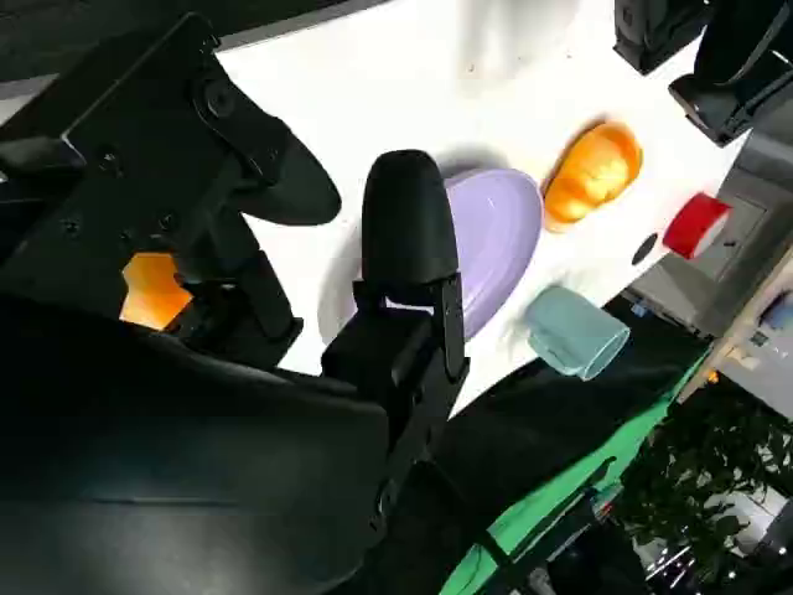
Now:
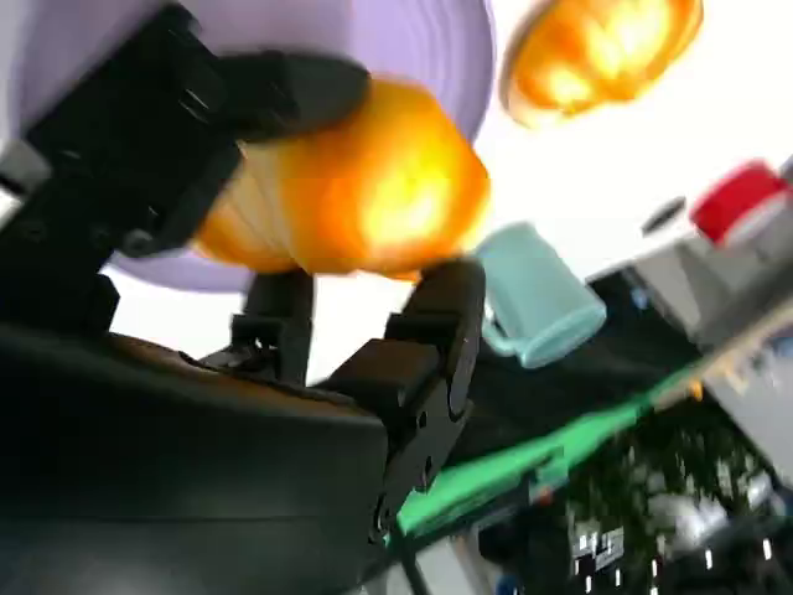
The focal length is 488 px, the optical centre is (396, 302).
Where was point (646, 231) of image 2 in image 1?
[635, 263]
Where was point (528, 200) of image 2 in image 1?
[556, 269]
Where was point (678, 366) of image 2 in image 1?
[691, 361]
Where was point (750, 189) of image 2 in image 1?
[702, 215]
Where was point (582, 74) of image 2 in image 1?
[586, 202]
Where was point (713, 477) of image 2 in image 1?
[758, 465]
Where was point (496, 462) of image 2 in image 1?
[564, 480]
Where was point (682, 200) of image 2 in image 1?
[655, 235]
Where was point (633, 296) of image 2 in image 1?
[634, 310]
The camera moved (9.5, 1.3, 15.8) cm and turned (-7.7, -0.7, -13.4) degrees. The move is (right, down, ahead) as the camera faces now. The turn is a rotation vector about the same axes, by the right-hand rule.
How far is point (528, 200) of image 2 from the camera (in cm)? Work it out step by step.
Match in image 1: (556, 269)
Lens distortion: small
Corrected for the turn = (556, 269) rotated by (7.7, 0.7, 13.4) degrees = (576, 242)
Disparity in x = 576 − 528 = 48 px
Pixels from centre = 576 − 396 = 180 px
Depth = (focal length × move right − pixels from centre × move ahead) / disparity = (488 × 9.5 − 180 × 15.8) / 48 = (4636 − 2844) / 48 = 1792 / 48 = 37.3 cm
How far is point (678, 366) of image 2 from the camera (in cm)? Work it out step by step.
Match in image 1: (691, 361)
Lens distortion: small
Corrected for the turn = (691, 361) rotated by (7.7, 0.7, 13.4) degrees = (680, 363)
Disparity in y = 363 − 366 = -3 px, too small to triangulate
Estimated depth ≈ 91.0 cm
